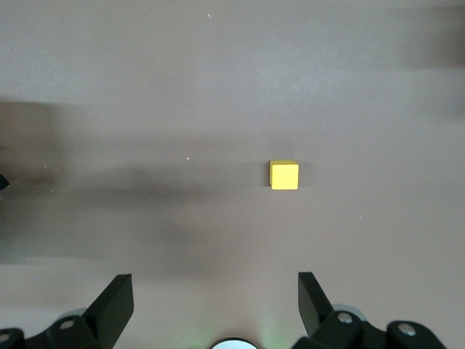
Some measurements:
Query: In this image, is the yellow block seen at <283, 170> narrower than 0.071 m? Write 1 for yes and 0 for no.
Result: 1
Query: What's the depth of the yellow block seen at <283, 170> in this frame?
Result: Around 21.0 in
